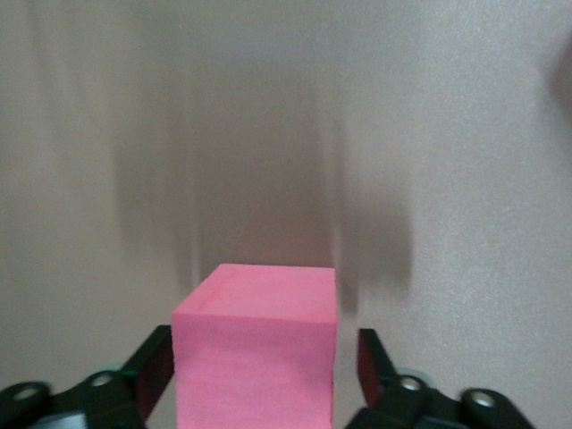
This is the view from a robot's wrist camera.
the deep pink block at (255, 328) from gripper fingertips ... 2.2 in
